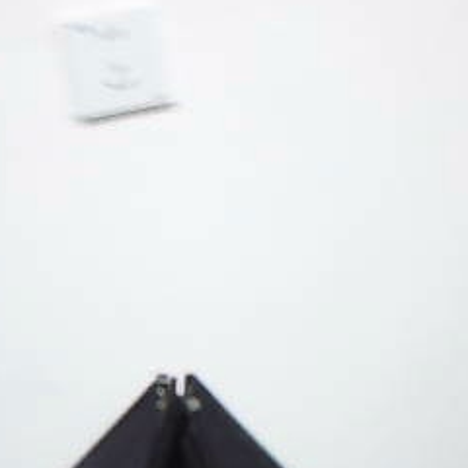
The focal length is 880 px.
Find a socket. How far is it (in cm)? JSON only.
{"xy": [117, 61], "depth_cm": 81.9}
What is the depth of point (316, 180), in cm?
85.1
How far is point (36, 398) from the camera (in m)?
0.845
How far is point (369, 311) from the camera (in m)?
0.871
